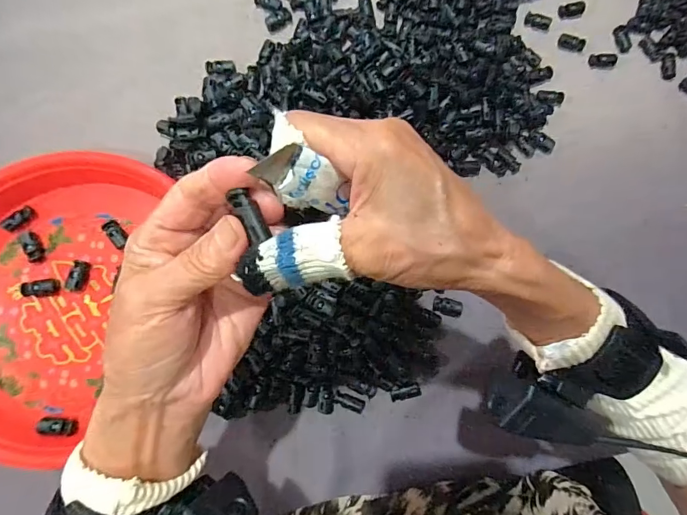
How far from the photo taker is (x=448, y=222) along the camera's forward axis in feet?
0.54

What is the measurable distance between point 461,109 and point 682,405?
0.967 feet

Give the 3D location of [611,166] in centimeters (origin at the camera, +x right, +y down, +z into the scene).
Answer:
(28.7, -9.7, 41.5)

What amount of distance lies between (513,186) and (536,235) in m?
0.06

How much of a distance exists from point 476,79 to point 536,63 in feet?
0.27

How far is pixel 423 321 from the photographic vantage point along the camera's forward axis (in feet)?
1.25

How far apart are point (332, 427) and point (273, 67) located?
34.9 centimetres

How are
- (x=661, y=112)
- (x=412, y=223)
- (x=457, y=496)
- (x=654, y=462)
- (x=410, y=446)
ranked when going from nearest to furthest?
(x=412, y=223) < (x=654, y=462) < (x=457, y=496) < (x=410, y=446) < (x=661, y=112)

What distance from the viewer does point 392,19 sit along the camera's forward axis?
426 millimetres

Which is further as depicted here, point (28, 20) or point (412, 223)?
point (28, 20)

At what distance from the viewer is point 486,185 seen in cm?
40.6

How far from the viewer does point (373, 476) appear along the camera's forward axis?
1.192ft

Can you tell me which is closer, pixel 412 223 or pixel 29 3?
pixel 412 223

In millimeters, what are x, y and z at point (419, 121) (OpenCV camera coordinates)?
(72, -127, 380)

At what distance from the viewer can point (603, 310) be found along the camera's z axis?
191 millimetres

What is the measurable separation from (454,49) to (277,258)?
33.3 cm

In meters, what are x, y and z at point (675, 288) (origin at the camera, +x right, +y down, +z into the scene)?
(0.348, 0.033, 0.400)

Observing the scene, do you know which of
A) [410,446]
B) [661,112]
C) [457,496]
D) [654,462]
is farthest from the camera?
[661,112]

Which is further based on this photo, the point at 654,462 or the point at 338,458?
the point at 338,458

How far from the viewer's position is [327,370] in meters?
0.37

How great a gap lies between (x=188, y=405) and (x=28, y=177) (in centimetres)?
31.0

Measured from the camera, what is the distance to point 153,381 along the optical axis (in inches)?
7.57

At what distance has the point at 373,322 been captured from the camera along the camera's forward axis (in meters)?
0.36
